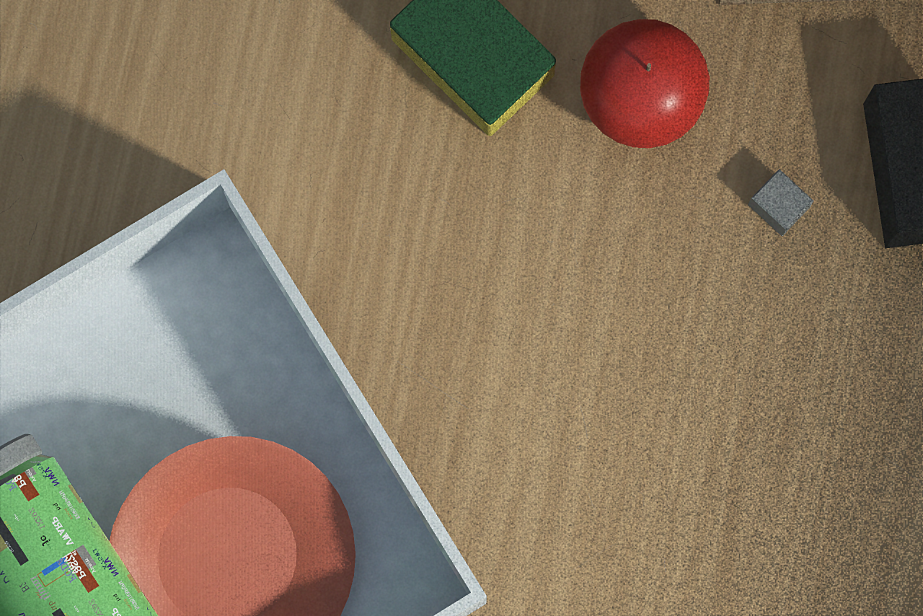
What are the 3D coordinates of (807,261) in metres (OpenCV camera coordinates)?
(0.215, -0.029, 1.809)

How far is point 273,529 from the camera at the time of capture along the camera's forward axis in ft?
5.773

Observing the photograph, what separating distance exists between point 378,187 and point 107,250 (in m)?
0.184

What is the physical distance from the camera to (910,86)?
69.73 inches

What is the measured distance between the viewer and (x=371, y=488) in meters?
1.784

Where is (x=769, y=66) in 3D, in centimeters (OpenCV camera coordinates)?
(19.4, -15.2, 182.9)

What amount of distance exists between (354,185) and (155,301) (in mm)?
144

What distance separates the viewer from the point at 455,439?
1.792m

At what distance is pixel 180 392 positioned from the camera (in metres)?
1.794

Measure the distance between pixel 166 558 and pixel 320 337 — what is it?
0.536 ft

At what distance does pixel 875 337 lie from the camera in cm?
180.1

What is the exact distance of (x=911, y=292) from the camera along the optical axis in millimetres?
1805

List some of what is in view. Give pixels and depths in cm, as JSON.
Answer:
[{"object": "plate", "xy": [237, 533], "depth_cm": 175.4}]

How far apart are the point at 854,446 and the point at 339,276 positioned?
33.6cm

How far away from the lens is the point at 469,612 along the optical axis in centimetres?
175.0
